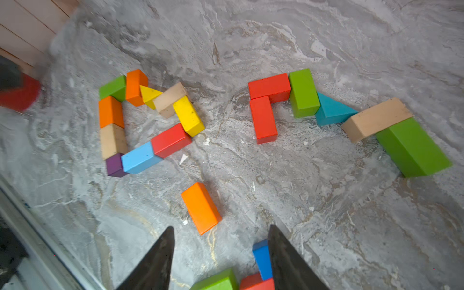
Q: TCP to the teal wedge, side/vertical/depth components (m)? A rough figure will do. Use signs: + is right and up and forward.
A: [+0.15, +0.03, +0.15]
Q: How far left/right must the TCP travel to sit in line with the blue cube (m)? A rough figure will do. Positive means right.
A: +0.05
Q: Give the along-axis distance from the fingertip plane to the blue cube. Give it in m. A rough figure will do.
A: 0.05
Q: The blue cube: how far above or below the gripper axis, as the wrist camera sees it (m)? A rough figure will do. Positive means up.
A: -0.11
